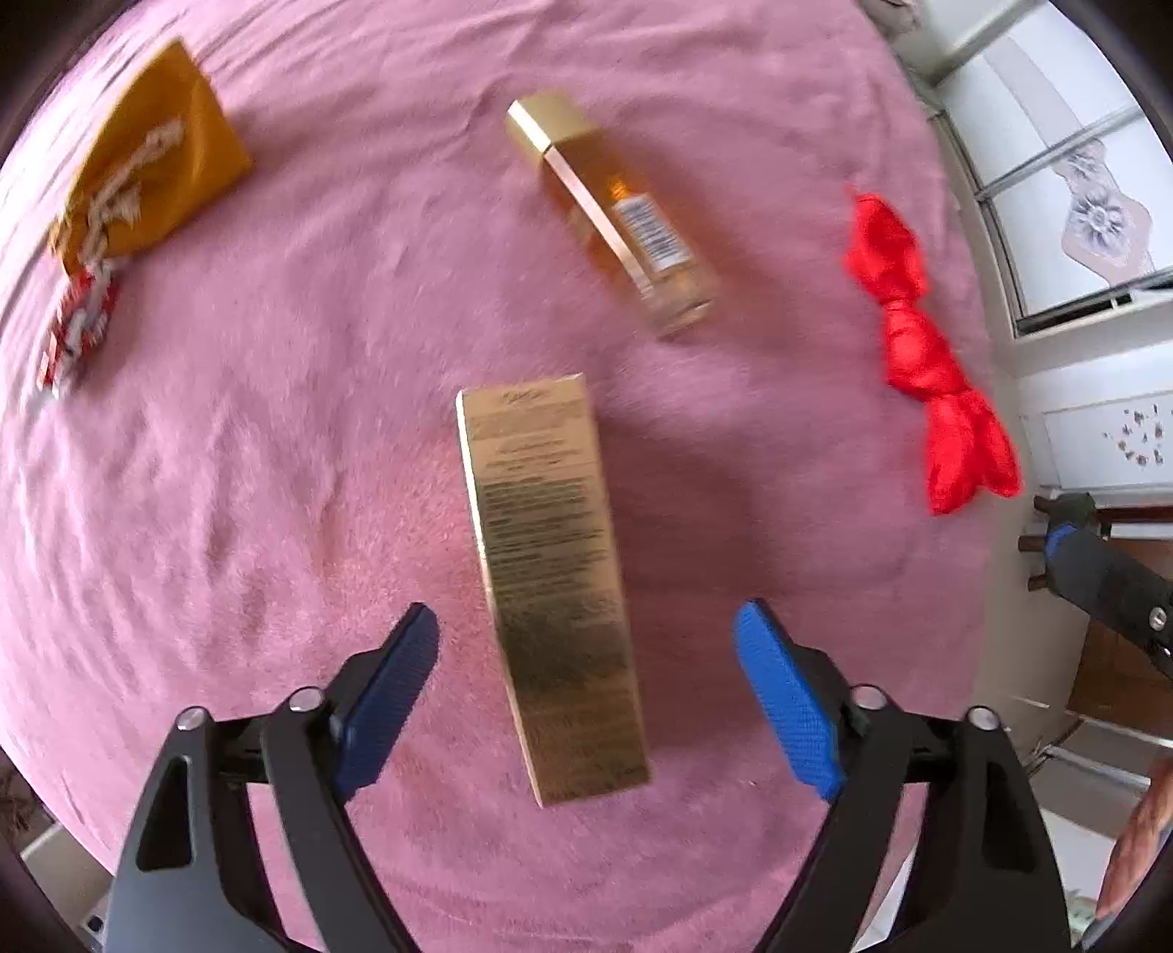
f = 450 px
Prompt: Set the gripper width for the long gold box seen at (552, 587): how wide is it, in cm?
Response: 3.7 centimeters

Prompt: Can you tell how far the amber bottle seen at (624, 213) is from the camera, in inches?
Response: 5.5 inches

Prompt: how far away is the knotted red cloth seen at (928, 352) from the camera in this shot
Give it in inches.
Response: 6.2 inches

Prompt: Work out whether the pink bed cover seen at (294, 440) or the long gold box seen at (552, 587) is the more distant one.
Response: The pink bed cover

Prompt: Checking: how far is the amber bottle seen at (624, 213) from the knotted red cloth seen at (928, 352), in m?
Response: 0.149 meters

